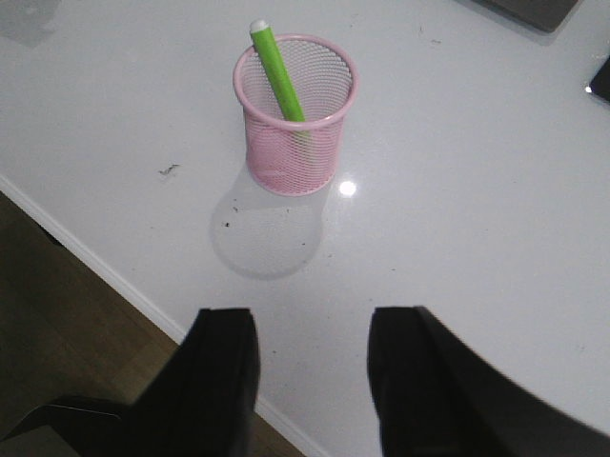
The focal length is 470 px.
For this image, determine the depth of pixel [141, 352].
~1052mm.

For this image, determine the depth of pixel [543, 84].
~486mm.

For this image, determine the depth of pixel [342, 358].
~340mm.

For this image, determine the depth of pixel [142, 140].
~421mm.

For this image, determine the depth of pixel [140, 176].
~403mm.

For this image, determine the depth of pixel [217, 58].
~474mm.

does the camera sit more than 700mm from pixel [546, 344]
Nope.

